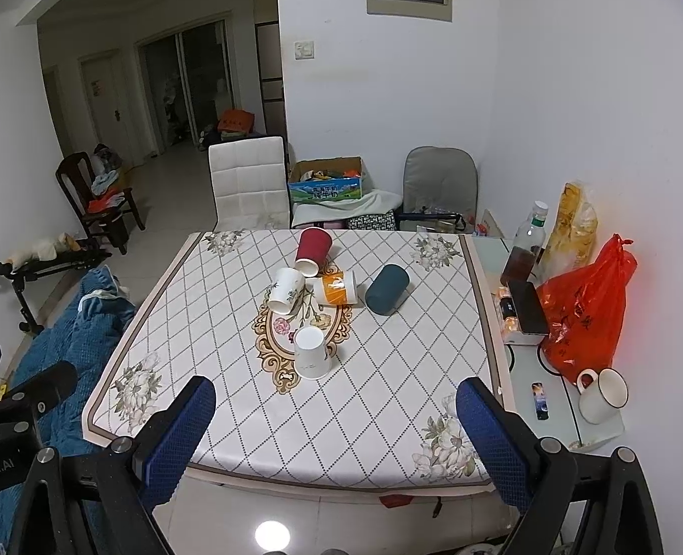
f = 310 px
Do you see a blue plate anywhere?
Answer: Nope.
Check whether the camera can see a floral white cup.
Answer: Yep.
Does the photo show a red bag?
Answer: Yep.
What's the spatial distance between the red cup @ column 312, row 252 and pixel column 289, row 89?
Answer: About 886 millimetres.
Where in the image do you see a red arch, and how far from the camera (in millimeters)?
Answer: I don't see the red arch anywhere in the frame.
